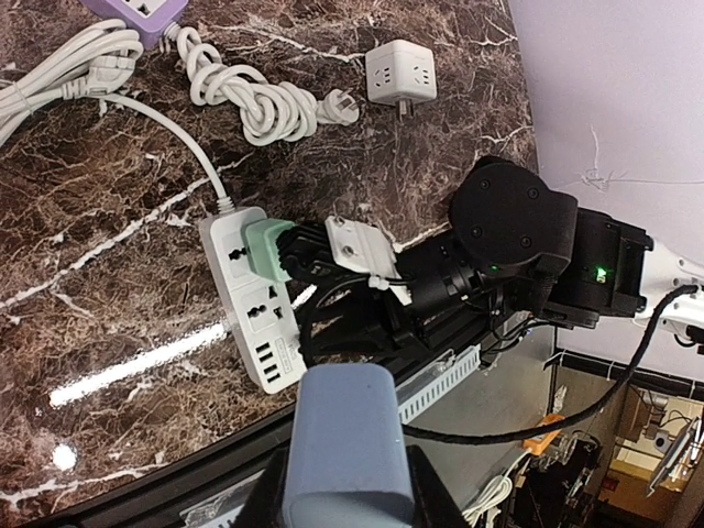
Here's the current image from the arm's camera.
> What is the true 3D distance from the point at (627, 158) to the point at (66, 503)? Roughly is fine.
94 centimeters
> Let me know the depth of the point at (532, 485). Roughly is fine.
276 centimeters
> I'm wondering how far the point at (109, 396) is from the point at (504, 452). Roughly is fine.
77 centimeters
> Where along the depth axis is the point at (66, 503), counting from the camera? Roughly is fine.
23 centimeters
